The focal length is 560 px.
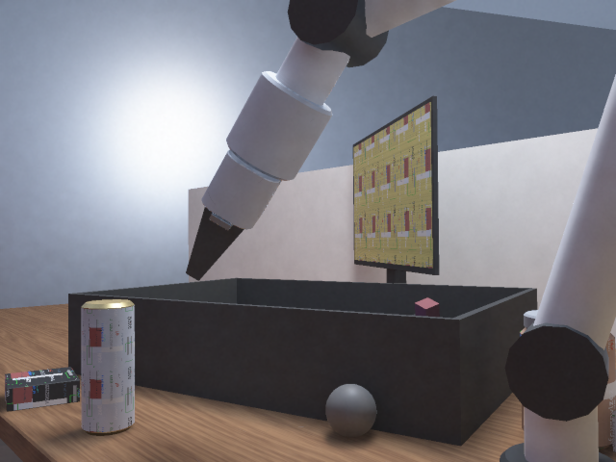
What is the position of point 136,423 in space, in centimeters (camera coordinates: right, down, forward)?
(-18.7, 20.9, 61.5)

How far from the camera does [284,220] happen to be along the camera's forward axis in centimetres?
171.1

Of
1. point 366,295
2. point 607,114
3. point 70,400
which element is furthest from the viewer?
point 366,295

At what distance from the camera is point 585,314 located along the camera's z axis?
0.384m

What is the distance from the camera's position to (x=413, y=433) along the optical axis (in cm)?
56.3

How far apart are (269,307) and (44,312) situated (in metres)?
1.196

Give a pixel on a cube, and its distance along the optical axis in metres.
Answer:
[427,308], 0.830 metres

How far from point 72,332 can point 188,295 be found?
249 mm

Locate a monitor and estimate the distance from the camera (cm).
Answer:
[398,195], 113.5 cm

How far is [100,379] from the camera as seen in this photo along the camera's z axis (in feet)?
1.876

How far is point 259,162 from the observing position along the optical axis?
494 millimetres

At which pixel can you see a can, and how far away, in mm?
(108, 367), 573 mm

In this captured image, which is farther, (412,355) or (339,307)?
(339,307)

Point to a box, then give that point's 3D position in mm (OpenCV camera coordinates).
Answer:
(40, 388), at (-321, 189, 677)

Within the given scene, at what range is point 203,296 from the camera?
1.096 m

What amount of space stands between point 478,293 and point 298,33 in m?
0.596

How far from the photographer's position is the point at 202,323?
712mm

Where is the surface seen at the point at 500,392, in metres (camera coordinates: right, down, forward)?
(0.227, 0.191, 0.668)

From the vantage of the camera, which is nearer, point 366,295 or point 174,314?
point 174,314

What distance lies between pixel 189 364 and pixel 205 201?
298 millimetres

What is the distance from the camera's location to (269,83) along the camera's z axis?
1.578 feet
